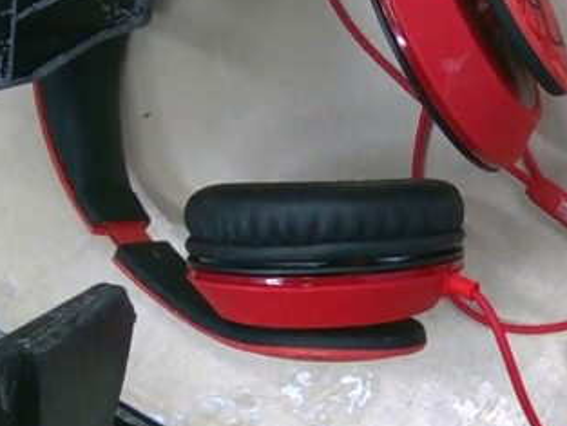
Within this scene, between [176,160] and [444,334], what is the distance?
12.6 cm

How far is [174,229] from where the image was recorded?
1.057 feet

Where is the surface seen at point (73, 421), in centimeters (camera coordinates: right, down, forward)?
(-3.2, 3.2, 12.5)

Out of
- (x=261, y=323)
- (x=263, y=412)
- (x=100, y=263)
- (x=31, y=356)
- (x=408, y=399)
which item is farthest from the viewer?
(x=100, y=263)

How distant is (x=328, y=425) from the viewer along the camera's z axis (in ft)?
0.994

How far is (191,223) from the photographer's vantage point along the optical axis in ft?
0.752

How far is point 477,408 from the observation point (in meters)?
0.282

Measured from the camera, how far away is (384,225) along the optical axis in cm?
20.9

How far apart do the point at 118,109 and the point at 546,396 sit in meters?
0.199

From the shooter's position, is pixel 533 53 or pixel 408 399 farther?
pixel 408 399

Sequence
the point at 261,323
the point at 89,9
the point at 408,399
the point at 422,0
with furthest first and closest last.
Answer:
1. the point at 408,399
2. the point at 89,9
3. the point at 261,323
4. the point at 422,0

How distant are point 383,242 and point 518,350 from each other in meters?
0.098

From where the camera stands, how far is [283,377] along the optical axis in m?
0.309

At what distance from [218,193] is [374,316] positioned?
56 mm

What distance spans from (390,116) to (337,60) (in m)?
0.029

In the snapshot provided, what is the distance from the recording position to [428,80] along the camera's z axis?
0.199m

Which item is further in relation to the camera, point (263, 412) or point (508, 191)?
point (263, 412)

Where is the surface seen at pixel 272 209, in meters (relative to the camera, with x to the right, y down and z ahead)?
(-0.002, -0.001, 0.213)

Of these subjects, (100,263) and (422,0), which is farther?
(100,263)

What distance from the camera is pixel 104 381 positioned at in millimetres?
139

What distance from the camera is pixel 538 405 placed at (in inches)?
10.81

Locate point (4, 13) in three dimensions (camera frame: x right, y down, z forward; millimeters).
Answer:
(-78, -56, 231)

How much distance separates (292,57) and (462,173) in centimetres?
7.9
